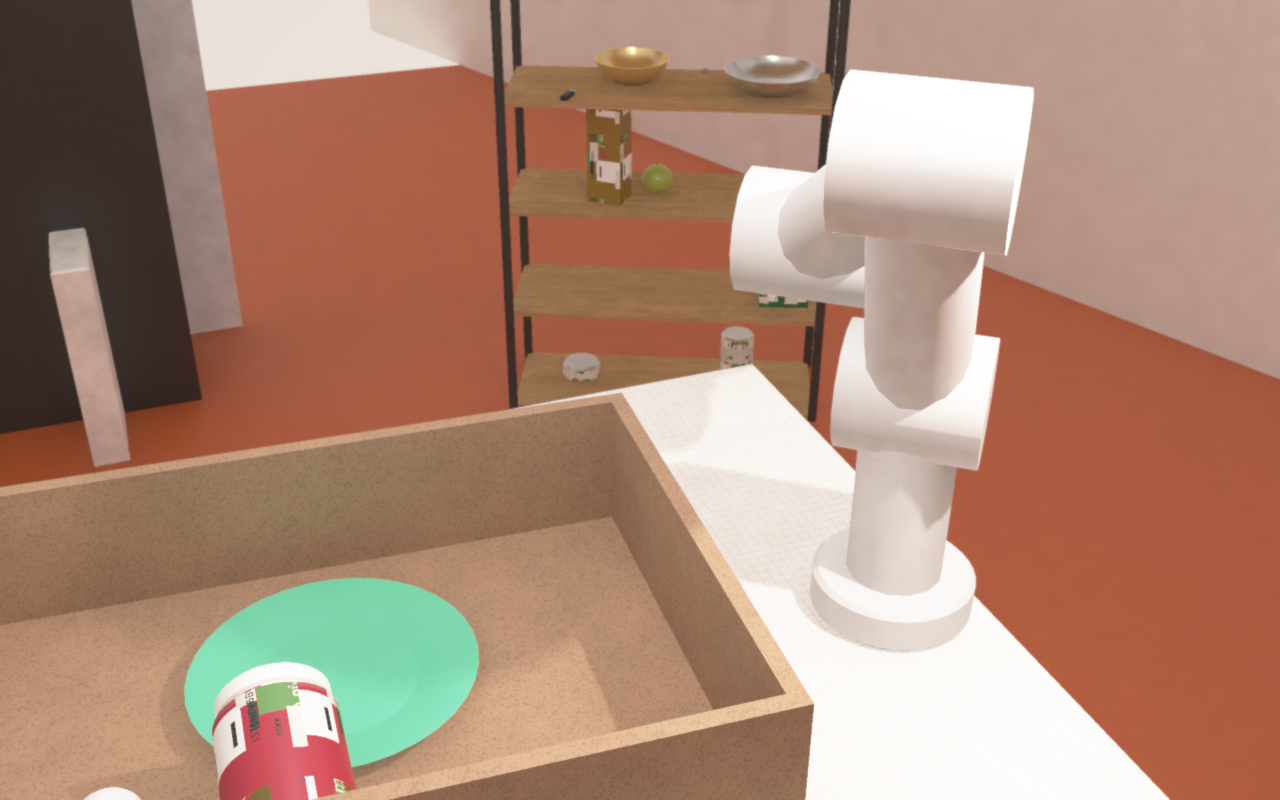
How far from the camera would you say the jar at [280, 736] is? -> roughly 33.1 in
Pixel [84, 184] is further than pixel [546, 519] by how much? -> roughly 61.1 in
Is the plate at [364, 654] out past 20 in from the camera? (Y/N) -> Y
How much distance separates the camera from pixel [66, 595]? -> roughly 42.5 in
